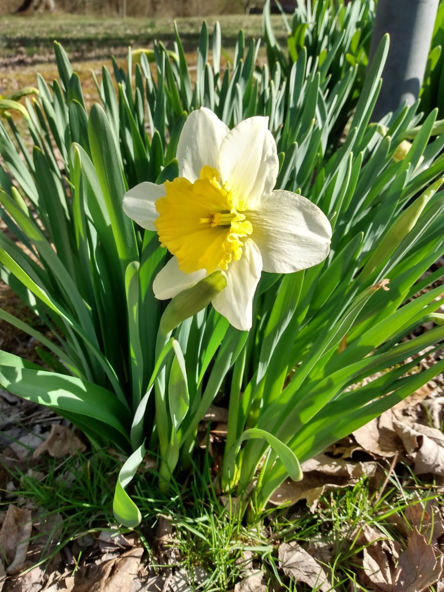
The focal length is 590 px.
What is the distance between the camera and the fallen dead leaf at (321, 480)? 36.4cm
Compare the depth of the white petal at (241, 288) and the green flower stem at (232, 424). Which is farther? the green flower stem
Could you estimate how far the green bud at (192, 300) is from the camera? 22.5cm
